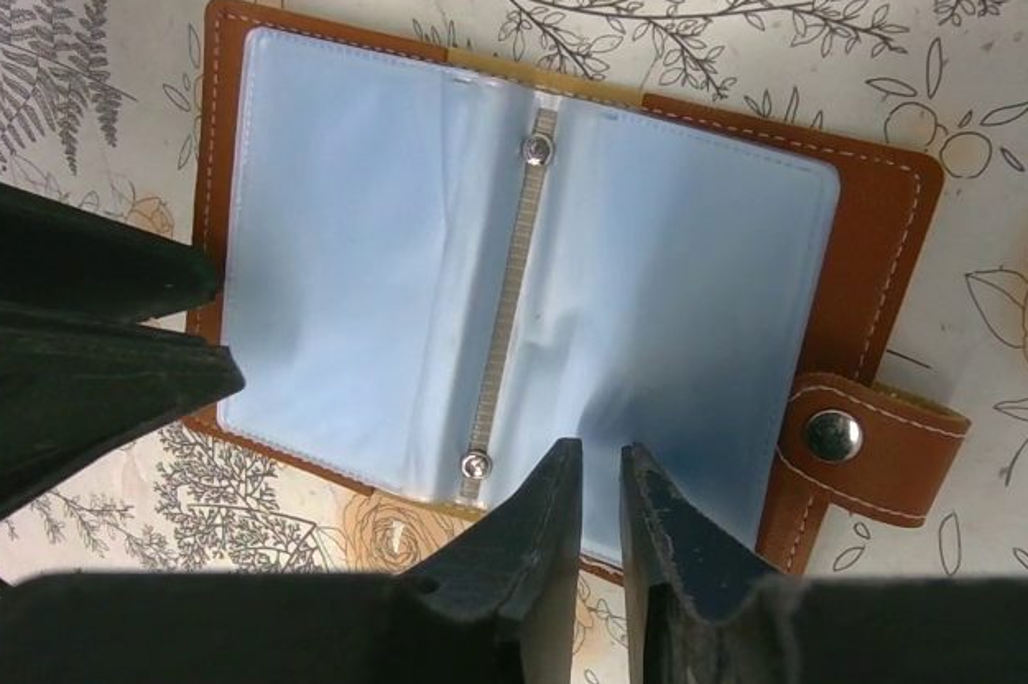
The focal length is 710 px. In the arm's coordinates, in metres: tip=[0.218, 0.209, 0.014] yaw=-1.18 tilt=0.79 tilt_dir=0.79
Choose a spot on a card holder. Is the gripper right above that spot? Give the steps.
Card holder: at (666, 306)
Where the gripper would land: (617, 446)
Gap right in the image ≈ 0.013 m
Gap up in the image ≈ 0.032 m
Image right, in the arm's axes = (cos(yaw), sin(yaw)) = (cos(-1.18), sin(-1.18)) = (0.381, -0.925)
Image up, in the arm's axes = (-sin(yaw), cos(yaw)) = (0.925, 0.381)
Move = gap right * image right + gap up * image up = 0.013 * (0.381, -0.925) + 0.032 * (0.925, 0.381) = (0.035, 0.000) m
Target = tip + move = (0.218, 0.209) + (0.035, 0.000) = (0.253, 0.209) m
Distance to move = sqrt(0.035^2 + 0.000^2) = 0.035 m
Lined up (within 0.02 m)? 0.035 >= 0.02, so no
